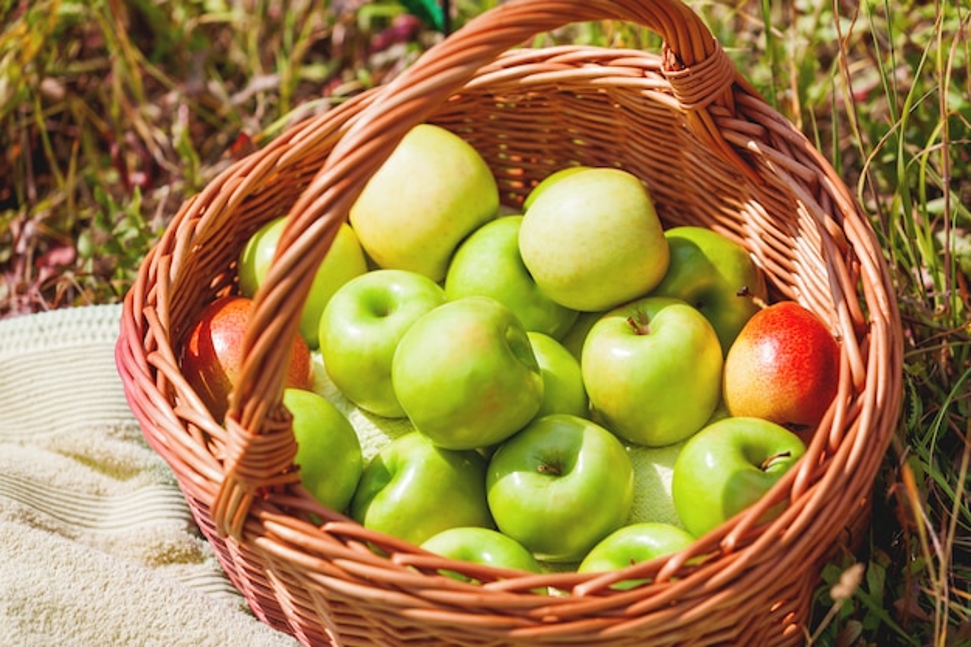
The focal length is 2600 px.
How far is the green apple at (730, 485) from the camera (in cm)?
125.4
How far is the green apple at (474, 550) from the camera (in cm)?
123.7
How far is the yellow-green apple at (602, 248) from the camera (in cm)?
133.0
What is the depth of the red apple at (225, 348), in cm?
133.4
